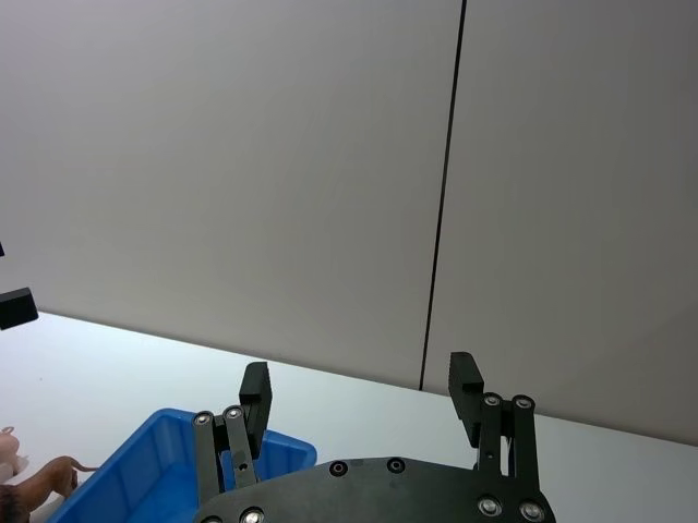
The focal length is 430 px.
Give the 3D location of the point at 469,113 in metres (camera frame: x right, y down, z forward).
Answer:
(0.129, -0.156, 0.451)

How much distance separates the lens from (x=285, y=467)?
41.3 cm

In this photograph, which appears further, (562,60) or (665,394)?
(665,394)

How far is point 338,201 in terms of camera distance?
529mm

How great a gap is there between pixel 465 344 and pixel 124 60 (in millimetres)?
569

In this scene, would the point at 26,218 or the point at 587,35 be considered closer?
the point at 587,35

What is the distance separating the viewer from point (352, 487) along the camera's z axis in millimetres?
104

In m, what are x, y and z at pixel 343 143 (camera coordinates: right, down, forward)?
(-0.005, -0.139, 0.503)

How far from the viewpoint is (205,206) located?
23.21 inches

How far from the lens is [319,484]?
0.345 feet

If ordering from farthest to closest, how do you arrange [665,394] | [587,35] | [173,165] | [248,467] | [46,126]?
[46,126] → [173,165] → [665,394] → [587,35] → [248,467]

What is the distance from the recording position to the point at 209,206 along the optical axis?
1.928ft

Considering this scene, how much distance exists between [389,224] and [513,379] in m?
0.25

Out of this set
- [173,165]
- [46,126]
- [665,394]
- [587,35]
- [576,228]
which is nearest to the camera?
[587,35]

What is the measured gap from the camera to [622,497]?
43.2 centimetres

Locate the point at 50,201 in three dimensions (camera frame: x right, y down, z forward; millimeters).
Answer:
(-466, -96, 670)

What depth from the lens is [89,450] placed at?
0.49 meters

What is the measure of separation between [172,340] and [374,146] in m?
0.45

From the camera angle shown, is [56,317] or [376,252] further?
[56,317]

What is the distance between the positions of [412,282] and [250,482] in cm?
43.2

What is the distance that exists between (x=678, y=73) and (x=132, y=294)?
0.75 meters

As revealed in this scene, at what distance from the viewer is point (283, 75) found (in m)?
0.49

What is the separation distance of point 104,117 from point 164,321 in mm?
317
